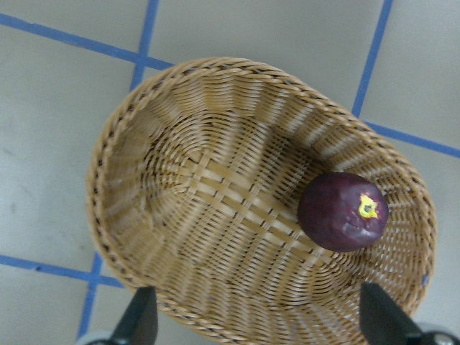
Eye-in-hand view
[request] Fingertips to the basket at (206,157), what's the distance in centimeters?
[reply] 20.2
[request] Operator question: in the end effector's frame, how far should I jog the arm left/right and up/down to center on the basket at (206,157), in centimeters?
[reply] 3.8 left, then 5.2 up
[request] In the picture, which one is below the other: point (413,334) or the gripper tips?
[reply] point (413,334)
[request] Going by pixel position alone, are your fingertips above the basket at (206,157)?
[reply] no
